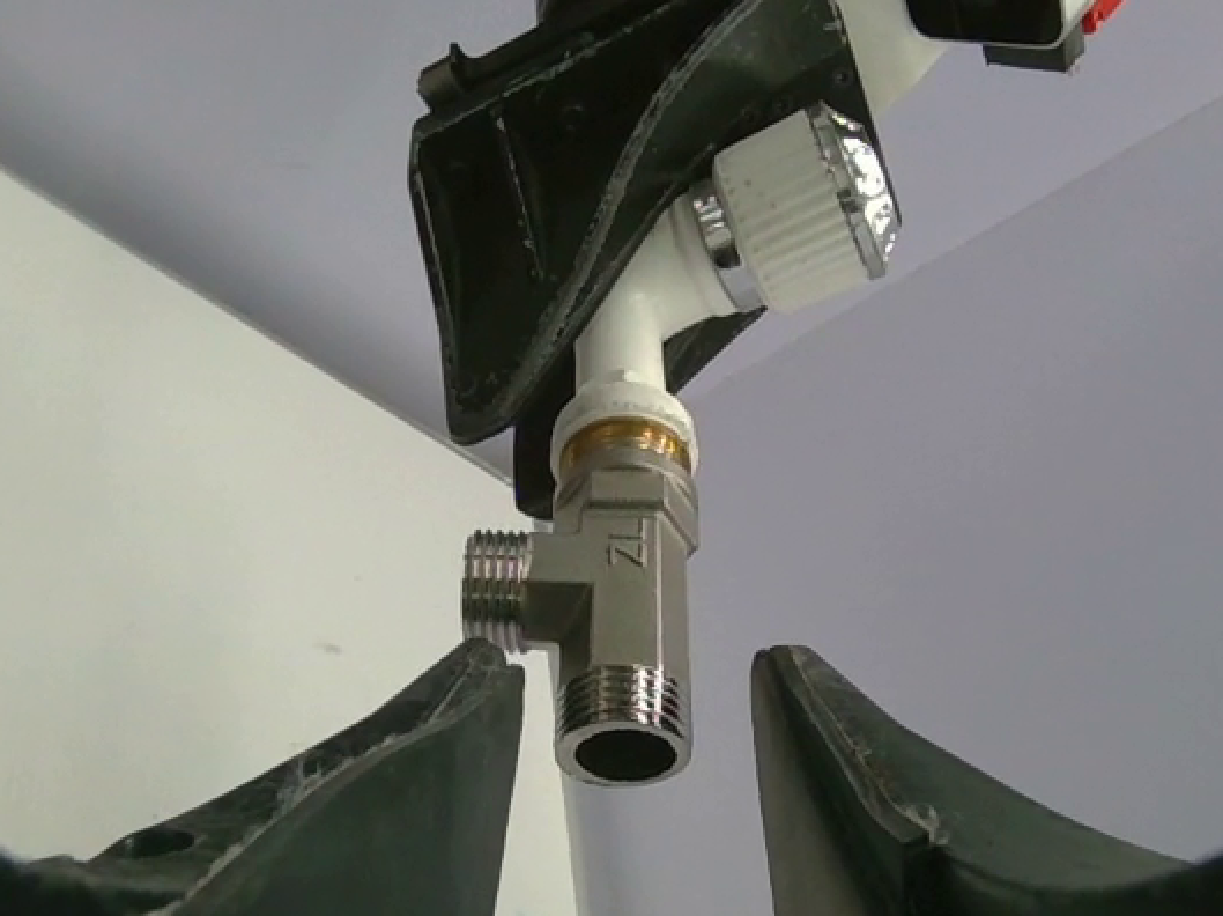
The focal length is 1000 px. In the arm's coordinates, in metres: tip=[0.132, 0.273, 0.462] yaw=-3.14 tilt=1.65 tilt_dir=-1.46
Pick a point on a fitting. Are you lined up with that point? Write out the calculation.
Fitting: at (620, 588)
Spot straight below the gripper: (607, 667)
Gap right in the picture ≈ 0.001 m
Gap up in the picture ≈ 0.015 m
Picture right, in the arm's axes = (cos(yaw), sin(yaw)) = (cos(-3.14), sin(-3.14)) = (-1.000, -0.002)
Picture up, in the arm's axes = (-sin(yaw), cos(yaw)) = (0.002, -1.000)
Move = gap right × picture right + gap up × picture up = 0.001 × (-1.000, -0.002) + 0.015 × (0.002, -1.000) = (-0.001, -0.015) m
New position = tip + move = (0.132, 0.273) + (-0.001, -0.015) = (0.131, 0.258) m
Length of the move = √((-0.001)² + (-0.015)²) = 0.015 m
Lined up (within 0.02 m)? 0.015 < 0.02, so yes
